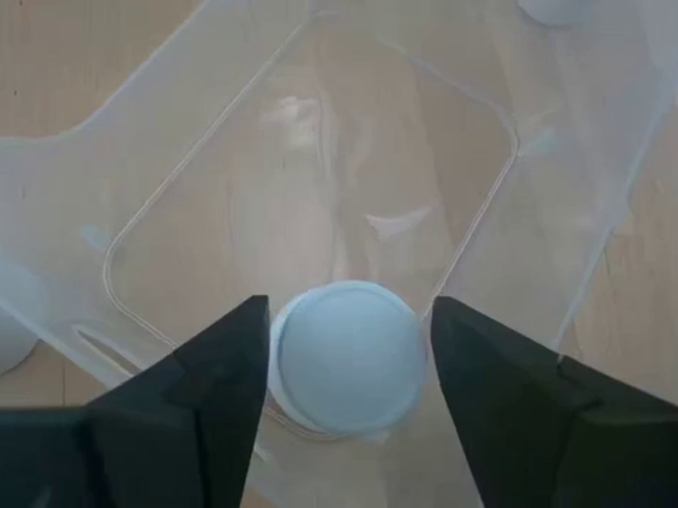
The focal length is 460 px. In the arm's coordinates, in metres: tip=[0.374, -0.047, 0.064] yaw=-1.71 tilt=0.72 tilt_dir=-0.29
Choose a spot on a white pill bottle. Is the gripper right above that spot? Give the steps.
White pill bottle: pixel (348, 352)
Going straight down, the gripper lands at: (352, 332)
Offset right in the picture ≈ -0.001 m
Offset up in the picture ≈ -0.005 m
Picture right, in the arm's axes = (cos(yaw), sin(yaw)) = (cos(-1.71), sin(-1.71)) = (-0.139, -0.990)
Picture up, in the arm's axes = (-sin(yaw), cos(yaw)) = (0.990, -0.139)
Move = offset right × picture right + offset up × picture up = -0.001 × (-0.139, -0.990) + (-0.005) × (0.990, -0.139) = (-0.005, 0.002) m
Target = tip + move = (0.374, -0.047) + (-0.005, 0.002) = (0.369, -0.045) m
Length of the move = √((-0.005)² + 0.002²) = 0.005 m
Lined up (within 0.02 m)? 0.005 < 0.02, so yes
